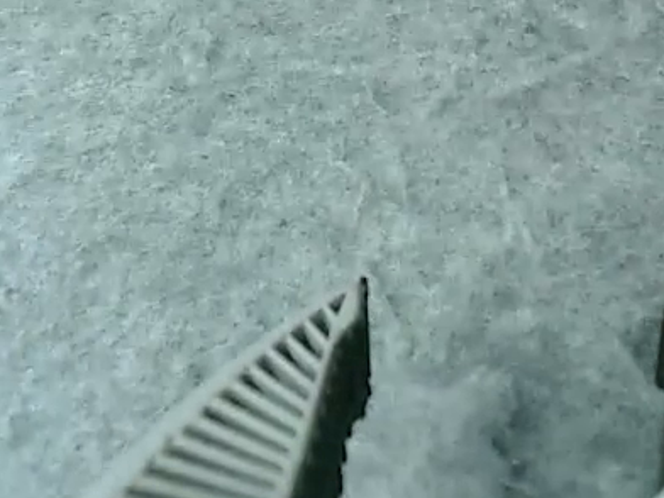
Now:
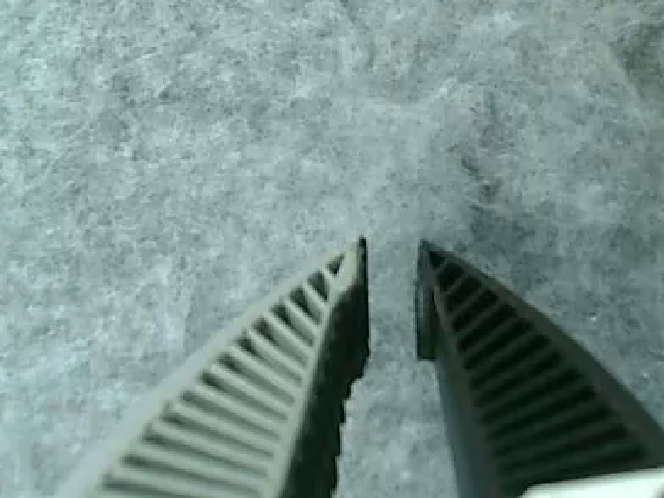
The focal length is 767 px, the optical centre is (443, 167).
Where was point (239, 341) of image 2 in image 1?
on the gripper
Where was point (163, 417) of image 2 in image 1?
on the gripper
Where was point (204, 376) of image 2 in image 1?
on the gripper
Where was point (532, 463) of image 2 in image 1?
on the gripper
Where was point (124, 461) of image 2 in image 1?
on the gripper
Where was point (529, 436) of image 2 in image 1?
on the gripper
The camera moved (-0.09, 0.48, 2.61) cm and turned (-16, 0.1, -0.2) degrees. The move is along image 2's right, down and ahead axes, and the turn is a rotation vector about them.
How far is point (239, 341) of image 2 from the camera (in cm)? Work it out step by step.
Same point in image 1: it moves with the camera, so can't triangulate
Depth: about 9.9 cm
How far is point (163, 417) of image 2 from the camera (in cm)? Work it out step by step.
Same point in image 1: it moves with the camera, so can't triangulate
Depth: about 8.7 cm
